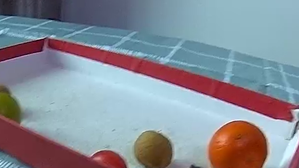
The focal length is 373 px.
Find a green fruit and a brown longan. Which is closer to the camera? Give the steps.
Green fruit: pixel (3, 105), depth ≈ 28.5 cm
Brown longan: pixel (152, 149), depth ≈ 25.8 cm
Comparison: 25.8 < 28.5
Closer to the camera: brown longan
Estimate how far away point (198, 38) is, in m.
1.160
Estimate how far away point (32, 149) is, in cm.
25.0
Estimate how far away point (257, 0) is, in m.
1.002
